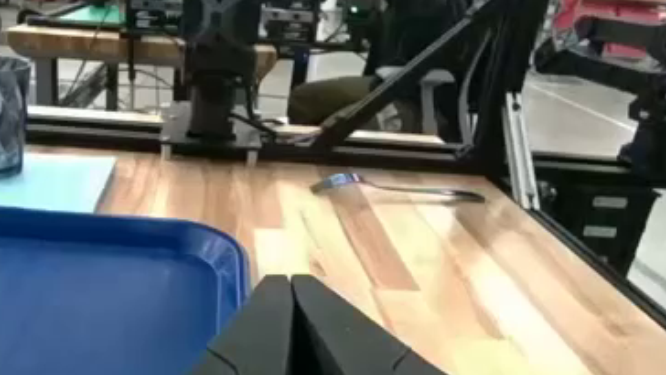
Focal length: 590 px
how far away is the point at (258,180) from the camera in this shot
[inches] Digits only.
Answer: 27.2
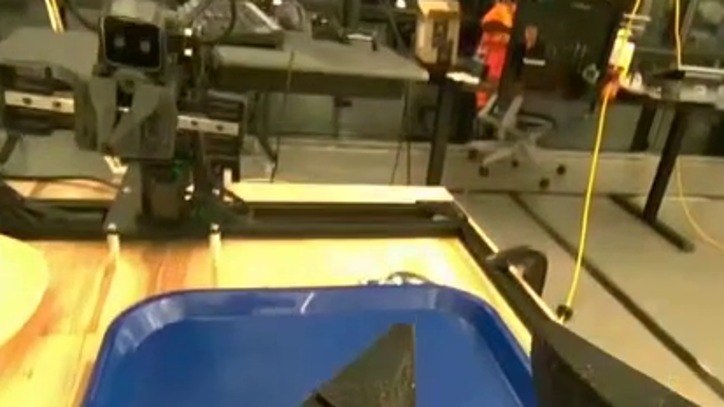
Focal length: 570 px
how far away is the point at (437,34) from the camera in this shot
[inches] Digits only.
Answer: 99.5
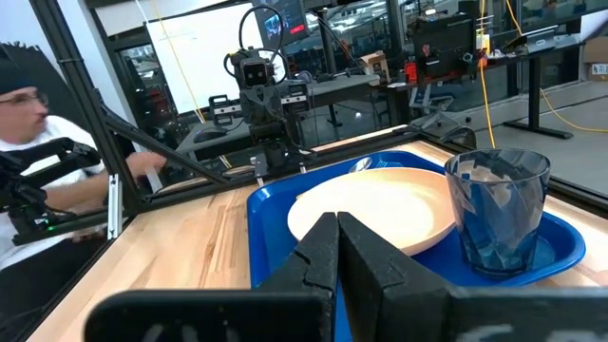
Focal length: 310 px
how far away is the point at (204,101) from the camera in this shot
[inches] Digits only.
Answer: 117.2
